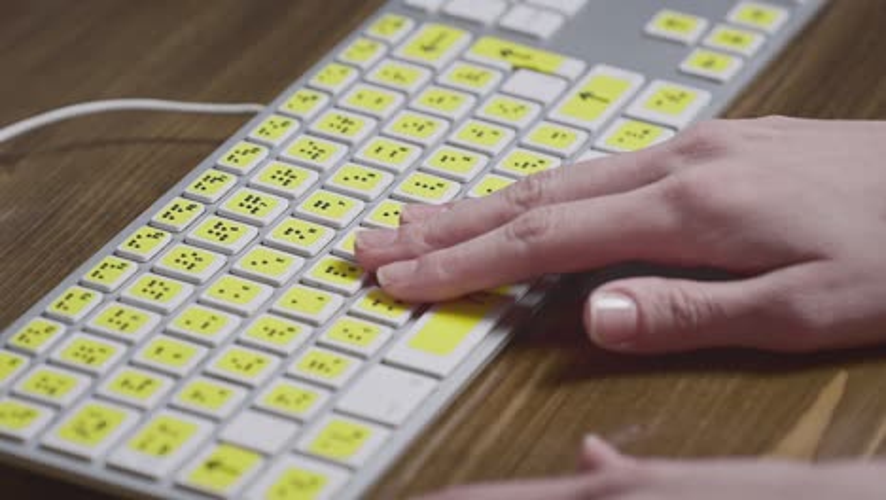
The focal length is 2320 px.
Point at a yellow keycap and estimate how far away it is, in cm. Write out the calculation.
Location: (521, 57)
Edges: (470, 48), (582, 69)
Span in pixels = sqrt((582 - 470)^2 + (69 - 48)^2) = 114 px
True span: about 4.1 cm
Distance from the camera = focal length * true span / span in pixels = 2320 * 4.1 / 114 = 83.4 cm
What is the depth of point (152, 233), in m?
0.75
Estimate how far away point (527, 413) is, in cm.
68.2
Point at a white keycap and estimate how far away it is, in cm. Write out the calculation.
Location: (447, 334)
Edges: (396, 364), (510, 298)
Span in pixels = sqrt((510 - 396)^2 + (364 - 298)^2) = 132 px
True span: about 3.9 cm
Distance from the camera = focal length * true span / span in pixels = 2320 * 3.9 / 132 = 68.5 cm
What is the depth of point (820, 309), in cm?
68.1
